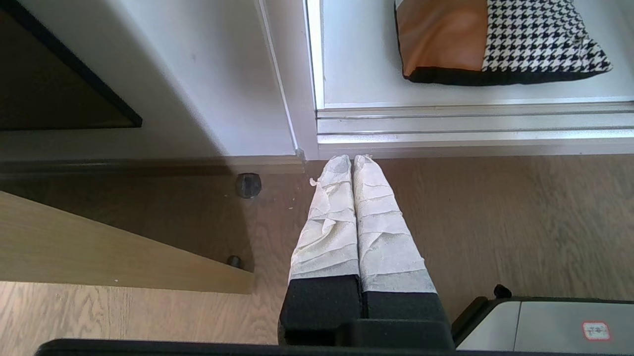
Calculate the distance from the point at (450, 111) to the point at (581, 194). [centimeters] Spell it out.
Answer:
Thirty-six centimetres.
Where along the depth axis is the point at (273, 20), counting from the camera (centimeters)? Spell it out.
Answer:
Thirty-nine centimetres.
Check if the point at (238, 74) is closer to camera than the point at (19, 156). (Y/N)
Answer:
Y.
